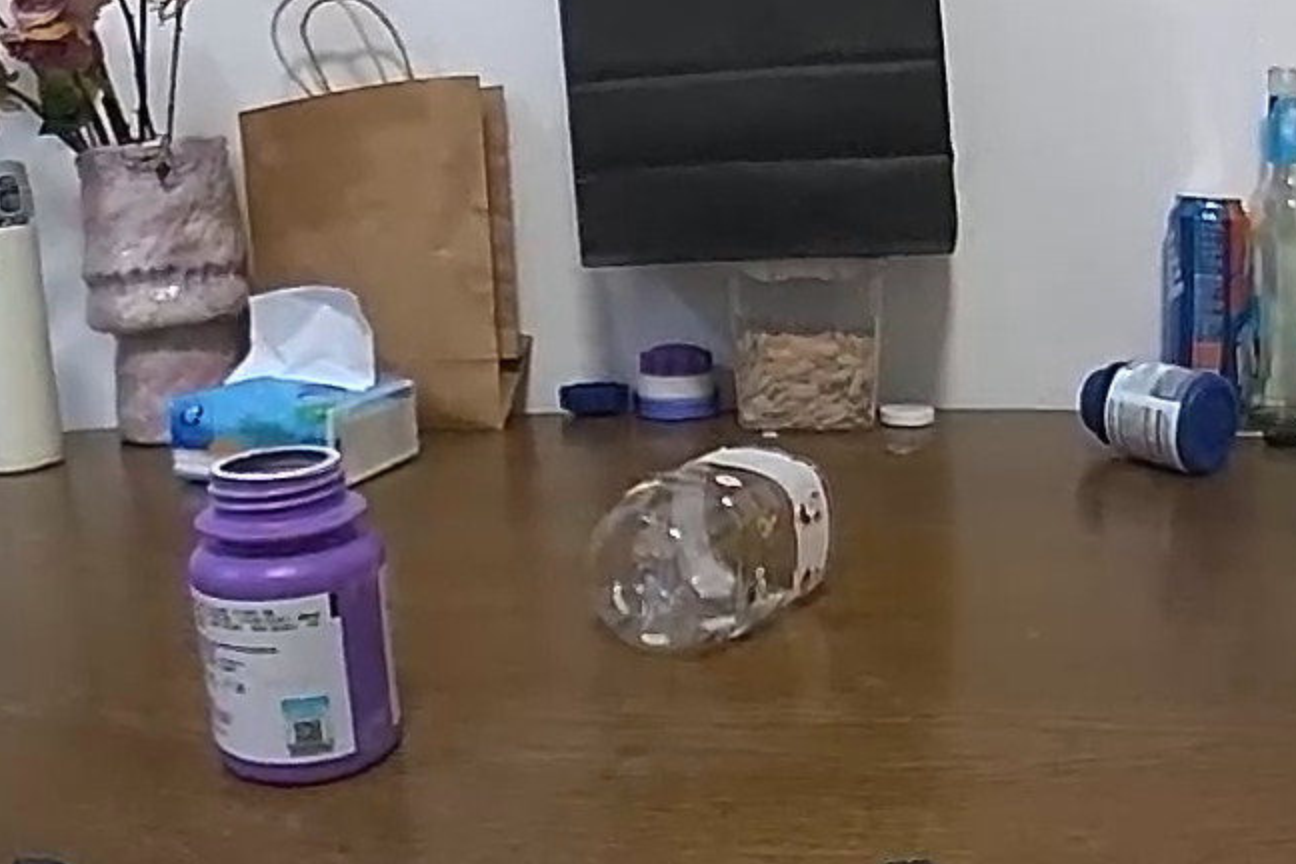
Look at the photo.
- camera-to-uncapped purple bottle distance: 14 in.
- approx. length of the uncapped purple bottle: 4 in.
